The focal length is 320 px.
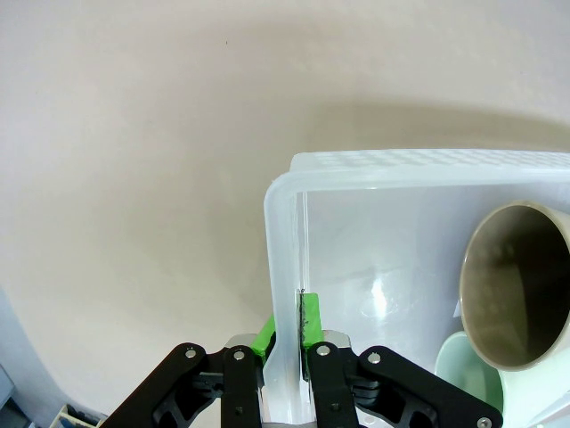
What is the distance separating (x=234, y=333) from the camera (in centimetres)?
25.2

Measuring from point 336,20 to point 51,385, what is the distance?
59.7 centimetres

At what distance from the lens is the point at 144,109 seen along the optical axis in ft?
0.611

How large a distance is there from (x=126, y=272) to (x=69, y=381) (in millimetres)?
280

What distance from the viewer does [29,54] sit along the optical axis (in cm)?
17.5

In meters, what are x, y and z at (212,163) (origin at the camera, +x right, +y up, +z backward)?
(-0.045, 0.034, -0.197)

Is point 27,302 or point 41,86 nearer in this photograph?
point 41,86

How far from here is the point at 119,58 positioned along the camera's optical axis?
0.174 m

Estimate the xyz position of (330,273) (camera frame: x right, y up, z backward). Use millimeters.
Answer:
(29, -34, -199)

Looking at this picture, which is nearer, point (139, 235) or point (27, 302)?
point (139, 235)

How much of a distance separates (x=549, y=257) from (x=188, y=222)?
0.821ft

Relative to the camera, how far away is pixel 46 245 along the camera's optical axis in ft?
0.812

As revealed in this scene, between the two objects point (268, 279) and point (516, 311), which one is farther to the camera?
point (268, 279)

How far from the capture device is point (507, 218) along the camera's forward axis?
16.2cm

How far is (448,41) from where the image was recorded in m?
0.148

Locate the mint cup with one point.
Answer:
[463,379]

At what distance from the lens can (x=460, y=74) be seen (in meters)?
0.155

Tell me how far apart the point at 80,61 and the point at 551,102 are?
0.322m
